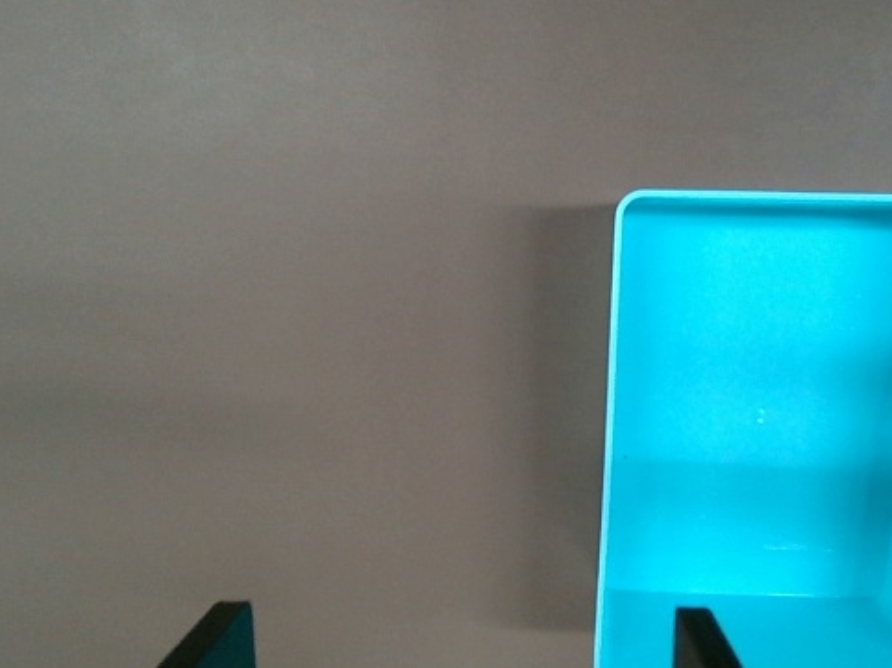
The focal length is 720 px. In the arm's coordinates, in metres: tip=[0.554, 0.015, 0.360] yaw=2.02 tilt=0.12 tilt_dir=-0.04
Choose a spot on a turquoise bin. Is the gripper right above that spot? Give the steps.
Turquoise bin: pixel (822, 350)
Where the gripper would land: (525, 331)
Error right in the image ≈ 0.211 m
Error up in the image ≈ -0.014 m
Image right, in the arm's axes = (cos(yaw), sin(yaw)) = (cos(2.02), sin(2.02)) = (-0.434, 0.901)
Image up, in the arm's axes = (-sin(yaw), cos(yaw)) = (-0.901, -0.434)
Move = error right * image right + error up * image up = 0.211 * (-0.434, 0.901) + (-0.014) * (-0.901, -0.434) = (-0.079, 0.196) m
Goal = tip + move = (0.554, 0.015) + (-0.079, 0.196) = (0.475, 0.211) m
Length of the move = sqrt((-0.079)^2 + 0.196^2) = 0.211 m
Lined up (within 0.02 m)? 0.211 >= 0.02, so no
